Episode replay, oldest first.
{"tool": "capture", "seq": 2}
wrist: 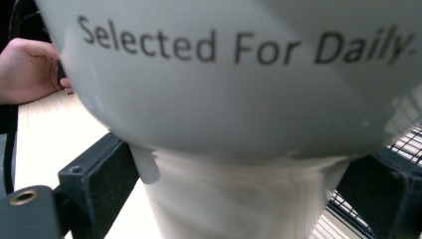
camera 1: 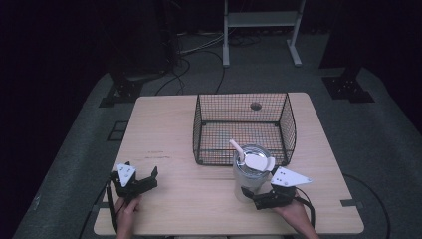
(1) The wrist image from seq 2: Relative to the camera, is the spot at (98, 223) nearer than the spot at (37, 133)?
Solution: yes
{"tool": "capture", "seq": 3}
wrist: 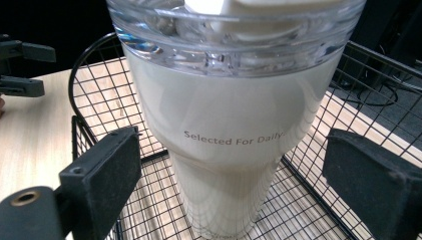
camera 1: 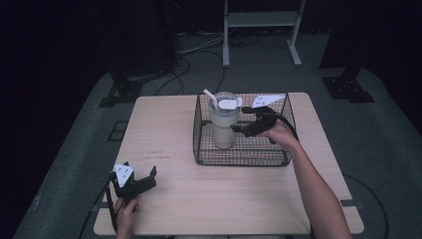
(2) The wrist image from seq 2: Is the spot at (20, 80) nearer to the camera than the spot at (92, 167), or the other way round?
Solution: the spot at (92, 167)
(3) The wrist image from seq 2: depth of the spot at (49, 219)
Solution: approximately 5 cm
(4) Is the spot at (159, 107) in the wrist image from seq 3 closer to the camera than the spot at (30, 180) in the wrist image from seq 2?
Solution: yes
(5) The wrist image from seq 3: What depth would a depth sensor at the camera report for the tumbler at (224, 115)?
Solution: approximately 8 cm
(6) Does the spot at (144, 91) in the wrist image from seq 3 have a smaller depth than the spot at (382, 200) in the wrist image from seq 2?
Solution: no
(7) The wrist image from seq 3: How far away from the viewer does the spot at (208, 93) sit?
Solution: approximately 7 cm
